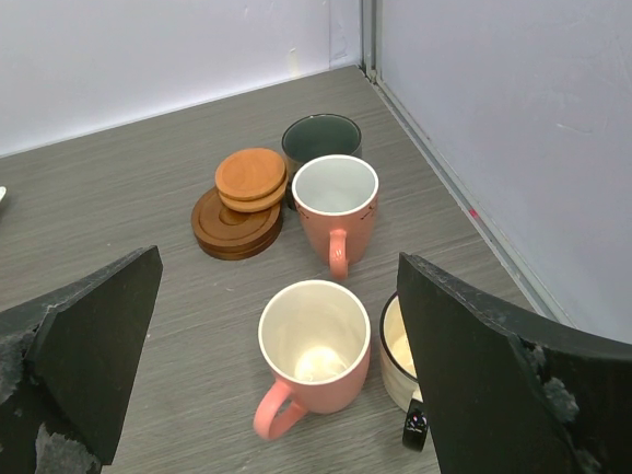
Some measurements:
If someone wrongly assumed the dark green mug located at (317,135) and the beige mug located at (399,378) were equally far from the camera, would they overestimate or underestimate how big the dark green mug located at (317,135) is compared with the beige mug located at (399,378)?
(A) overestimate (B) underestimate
B
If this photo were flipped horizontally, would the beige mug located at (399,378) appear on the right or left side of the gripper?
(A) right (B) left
B
